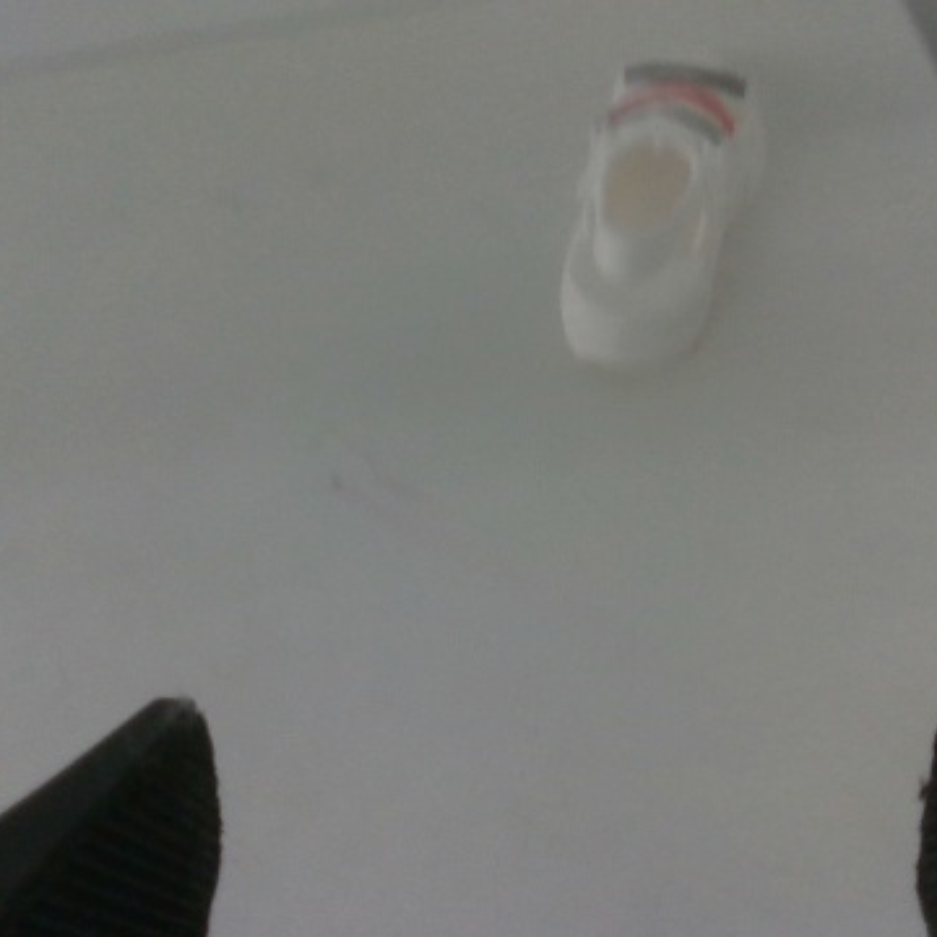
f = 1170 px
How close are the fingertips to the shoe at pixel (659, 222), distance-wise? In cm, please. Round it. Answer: 27
